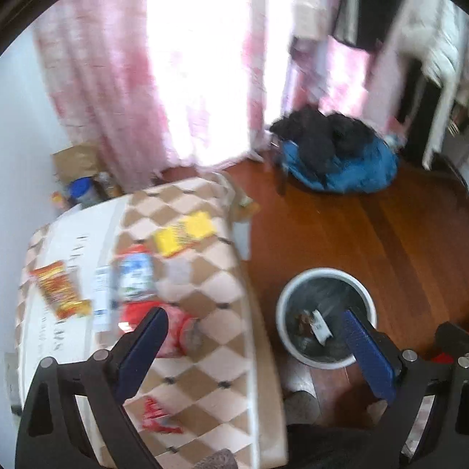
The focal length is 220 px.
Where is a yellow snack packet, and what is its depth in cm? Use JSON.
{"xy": [185, 233], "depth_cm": 38.4}
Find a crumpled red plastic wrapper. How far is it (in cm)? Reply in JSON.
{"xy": [180, 332], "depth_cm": 26.4}
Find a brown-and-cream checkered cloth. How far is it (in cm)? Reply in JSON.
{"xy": [212, 364], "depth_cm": 28.1}
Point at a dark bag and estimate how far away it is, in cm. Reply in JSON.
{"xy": [330, 296], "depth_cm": 62.0}
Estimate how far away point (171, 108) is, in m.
0.810
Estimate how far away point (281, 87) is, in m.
0.824
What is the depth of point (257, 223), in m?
0.951
